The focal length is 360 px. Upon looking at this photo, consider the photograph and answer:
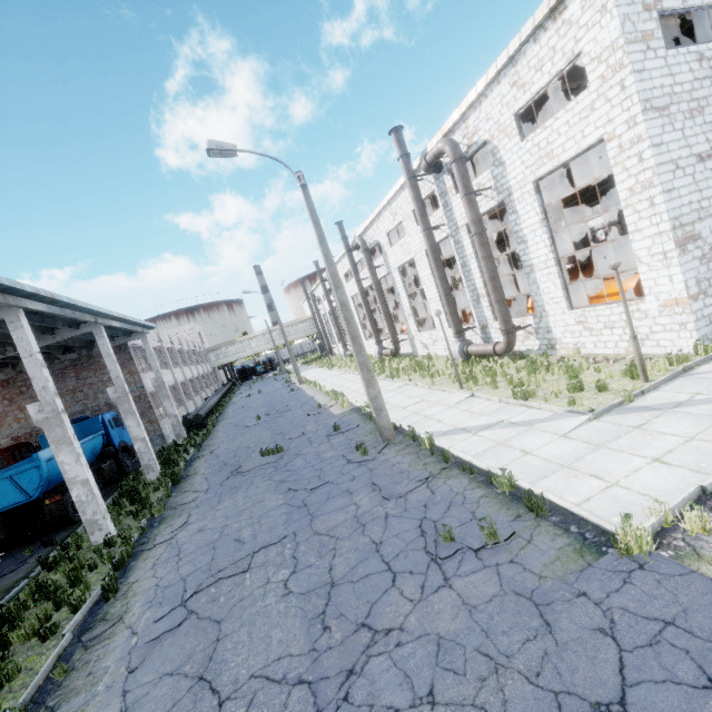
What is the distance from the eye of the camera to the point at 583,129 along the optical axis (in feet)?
36.6

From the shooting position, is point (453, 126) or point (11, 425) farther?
point (11, 425)

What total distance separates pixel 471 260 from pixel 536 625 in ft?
55.0

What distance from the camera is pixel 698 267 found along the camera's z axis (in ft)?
33.6

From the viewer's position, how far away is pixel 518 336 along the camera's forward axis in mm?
16984

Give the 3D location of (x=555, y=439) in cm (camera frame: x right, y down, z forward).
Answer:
(462, 194, 823)

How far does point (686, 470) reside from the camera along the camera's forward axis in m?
5.88

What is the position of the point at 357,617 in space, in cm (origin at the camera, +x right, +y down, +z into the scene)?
(2, 379, 516)

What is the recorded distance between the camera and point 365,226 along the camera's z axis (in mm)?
28594

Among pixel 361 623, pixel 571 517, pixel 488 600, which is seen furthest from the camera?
pixel 571 517

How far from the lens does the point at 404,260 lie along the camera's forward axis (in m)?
25.1

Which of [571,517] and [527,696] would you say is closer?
[527,696]

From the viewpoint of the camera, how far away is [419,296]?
62.1 m

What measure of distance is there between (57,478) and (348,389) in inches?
590

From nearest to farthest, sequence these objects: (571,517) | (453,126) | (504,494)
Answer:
1. (571,517)
2. (504,494)
3. (453,126)

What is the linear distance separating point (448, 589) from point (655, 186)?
38.5 ft

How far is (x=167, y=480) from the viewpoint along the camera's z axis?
50.3 feet

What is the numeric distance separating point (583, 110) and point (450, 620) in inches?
550

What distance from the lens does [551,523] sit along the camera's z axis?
18.7 ft

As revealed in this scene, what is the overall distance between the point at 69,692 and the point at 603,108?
58.7 feet

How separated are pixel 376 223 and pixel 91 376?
22.4 meters

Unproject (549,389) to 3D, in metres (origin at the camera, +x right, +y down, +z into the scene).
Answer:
(6.22, 1.09, 11.47)

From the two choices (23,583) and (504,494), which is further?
(23,583)
